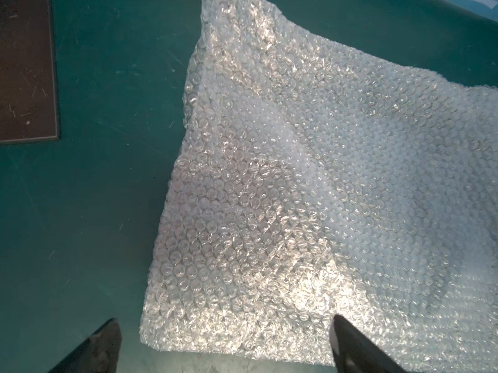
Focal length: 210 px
The gripper's remaining advance to be level with the bubble wrap seen at 318,193 is 10.1 centimetres.
According to the wrist camera, the bubble wrap seen at 318,193 sits relative to the claw's center line at 0.3 centimetres up.
The left/right displacement of the bubble wrap seen at 318,193 relative to the tool tip is 8.1 centimetres right.
